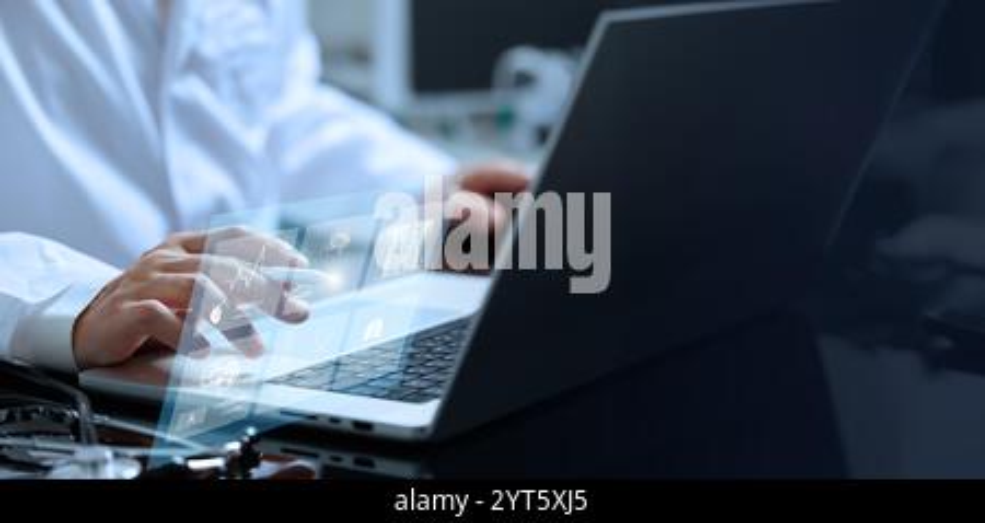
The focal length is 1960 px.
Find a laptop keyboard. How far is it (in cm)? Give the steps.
Pixel: (390, 368)
Edges: (272, 381), (460, 353)
Apparent size = sqrt((460 - 272)^2 + (381 - 353)^2) = 190 px
Physical size: about 13.0 cm
Depth = focal length * physical size / apparent size = 1960 * 13.0 / 190 = 134.1 cm
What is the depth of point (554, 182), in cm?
115.6
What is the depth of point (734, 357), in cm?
147.6
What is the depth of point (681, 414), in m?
1.353
